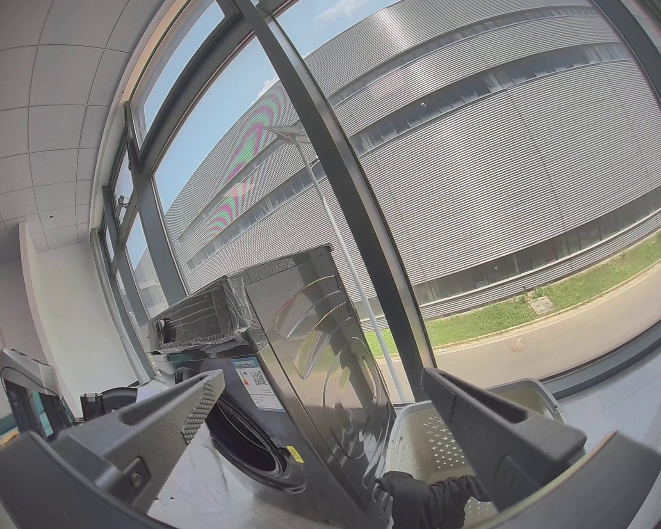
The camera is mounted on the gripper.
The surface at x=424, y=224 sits 25.1 in from the camera.
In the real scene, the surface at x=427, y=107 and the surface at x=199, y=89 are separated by 50.3 in, point to point.
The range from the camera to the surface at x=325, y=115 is 24.1 in.
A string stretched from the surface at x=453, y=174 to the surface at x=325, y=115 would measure 17.5 in.
